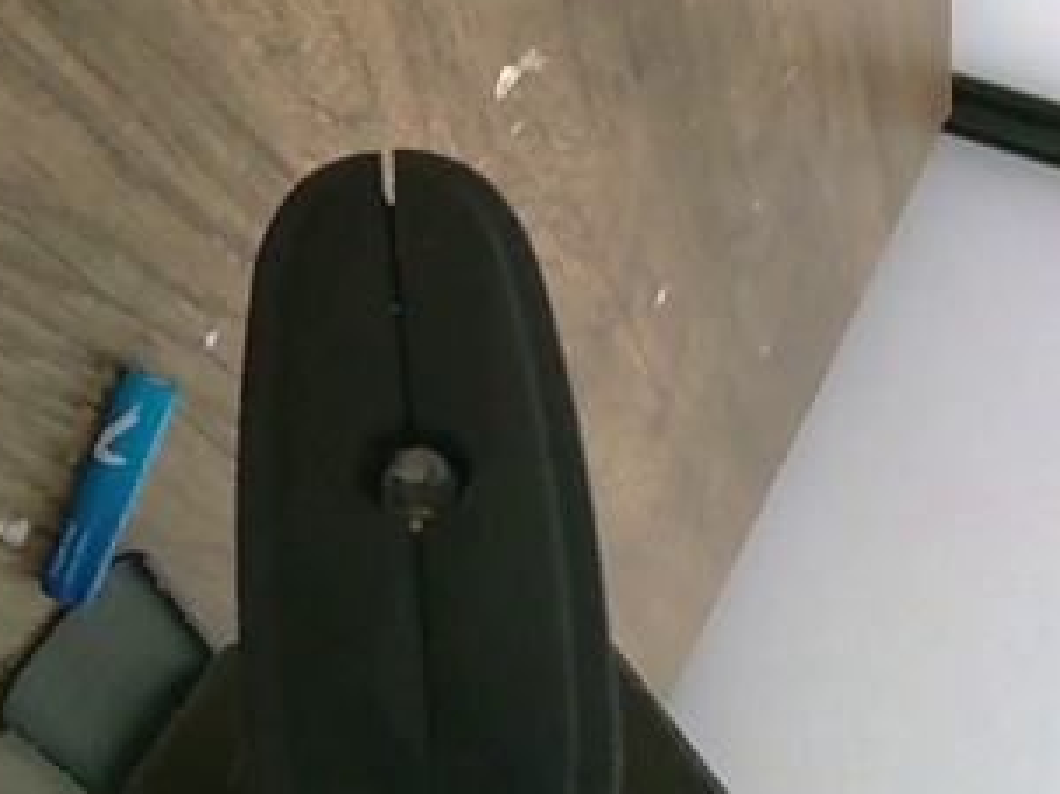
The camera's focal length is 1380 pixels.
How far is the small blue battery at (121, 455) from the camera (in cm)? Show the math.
Real size ~ 4.4 cm
Edges: (62, 603), (153, 376)
Size in the image = sqrt((153 - 62)**2 + (603 - 376)**2) = 245 px
Distance = focal length * real size / size in the image = 1380 * 4.4 / 245 = 24.8 cm
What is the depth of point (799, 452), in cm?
80.4
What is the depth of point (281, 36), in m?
0.25
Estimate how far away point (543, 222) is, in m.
0.38
